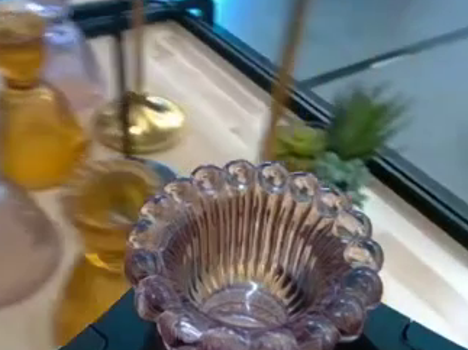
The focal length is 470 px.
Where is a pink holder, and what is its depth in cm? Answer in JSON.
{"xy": [248, 292], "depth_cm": 8.9}
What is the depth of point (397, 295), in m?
0.435
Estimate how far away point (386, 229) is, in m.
0.490
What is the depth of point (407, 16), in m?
2.835
